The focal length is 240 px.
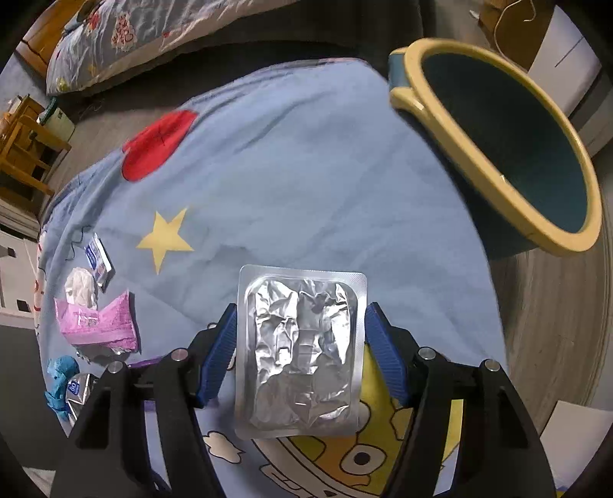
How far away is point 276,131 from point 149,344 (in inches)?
7.32

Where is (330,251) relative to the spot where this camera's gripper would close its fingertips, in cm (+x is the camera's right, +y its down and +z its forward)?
(1.5, -3.6, 0.6)

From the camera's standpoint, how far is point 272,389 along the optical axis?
0.10 m

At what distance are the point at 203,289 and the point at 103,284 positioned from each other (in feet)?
0.37

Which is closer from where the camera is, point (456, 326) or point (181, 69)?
point (456, 326)

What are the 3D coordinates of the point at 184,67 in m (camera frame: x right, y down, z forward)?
(-0.440, -0.683, 0.590)

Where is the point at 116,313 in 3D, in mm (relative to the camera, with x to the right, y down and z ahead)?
(-146, 48, 136)

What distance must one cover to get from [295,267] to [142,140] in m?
0.19

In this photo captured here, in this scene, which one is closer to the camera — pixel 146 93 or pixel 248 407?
pixel 248 407

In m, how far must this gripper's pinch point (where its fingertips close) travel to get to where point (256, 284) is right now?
0.03

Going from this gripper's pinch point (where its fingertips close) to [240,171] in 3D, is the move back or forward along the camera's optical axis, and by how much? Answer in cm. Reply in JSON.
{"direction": "forward", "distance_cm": 2.8}

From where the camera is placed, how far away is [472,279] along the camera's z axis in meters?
0.12

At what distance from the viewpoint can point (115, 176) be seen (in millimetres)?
168

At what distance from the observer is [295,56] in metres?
0.51

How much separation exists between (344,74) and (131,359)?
303 millimetres

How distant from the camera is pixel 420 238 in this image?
0.13m

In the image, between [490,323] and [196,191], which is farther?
[196,191]

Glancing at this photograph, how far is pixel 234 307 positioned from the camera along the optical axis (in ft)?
0.36

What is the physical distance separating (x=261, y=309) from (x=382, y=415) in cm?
9.5

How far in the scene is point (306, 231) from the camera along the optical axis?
140 millimetres

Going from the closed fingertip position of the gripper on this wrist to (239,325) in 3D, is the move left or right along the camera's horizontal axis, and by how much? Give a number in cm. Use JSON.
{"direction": "left", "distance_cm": 3.3}

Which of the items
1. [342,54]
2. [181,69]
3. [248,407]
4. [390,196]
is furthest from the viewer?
[181,69]

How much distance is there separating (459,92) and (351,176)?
22.7cm

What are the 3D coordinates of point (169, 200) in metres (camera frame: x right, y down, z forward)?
(-0.105, -0.040, 0.161)

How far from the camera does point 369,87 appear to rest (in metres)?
0.16

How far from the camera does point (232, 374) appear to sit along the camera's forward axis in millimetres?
126

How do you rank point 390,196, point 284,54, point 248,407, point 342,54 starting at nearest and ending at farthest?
point 248,407, point 390,196, point 342,54, point 284,54
